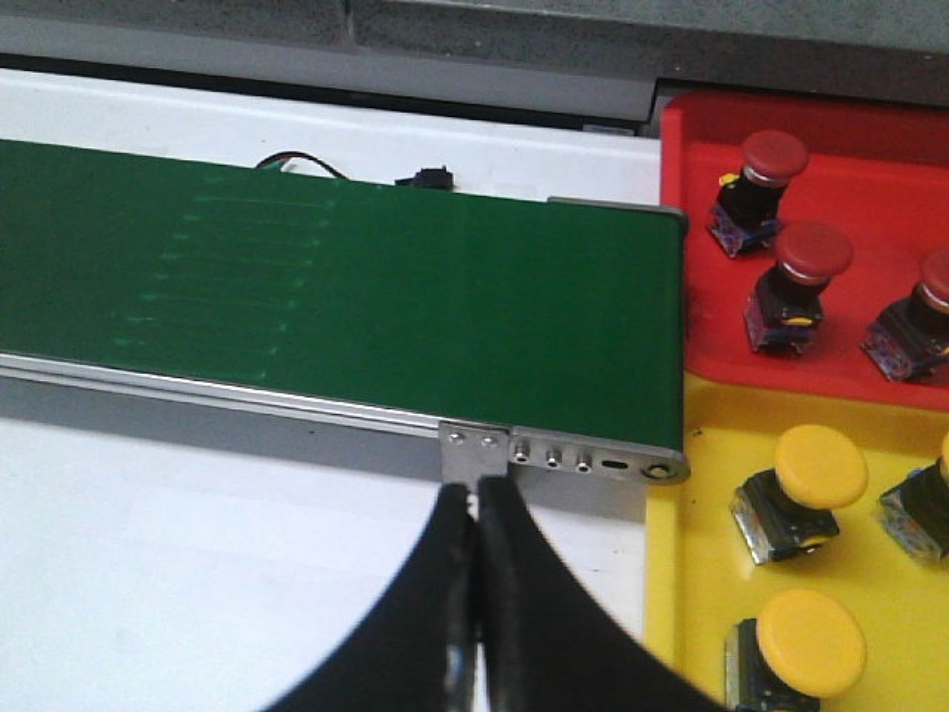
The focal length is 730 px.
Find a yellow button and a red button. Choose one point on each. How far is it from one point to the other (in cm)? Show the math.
Yellow button: at (811, 644), depth ≈ 26.5 cm
Red button: at (776, 155), depth ≈ 41.9 cm
Gap across the image ≈ 22.1 cm
Depth gap = 41.9 − 26.5 = 15.4 cm
Straight-line distance = √(gap across the image² + depth gap²) = √(22.1² + 15.4²) = 26.9 cm
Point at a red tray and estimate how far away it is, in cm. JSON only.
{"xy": [875, 181], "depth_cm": 51.9}
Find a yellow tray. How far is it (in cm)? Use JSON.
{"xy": [703, 579], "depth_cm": 35.4}
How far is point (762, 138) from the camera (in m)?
0.428
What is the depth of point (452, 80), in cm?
55.5
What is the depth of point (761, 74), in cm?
48.8
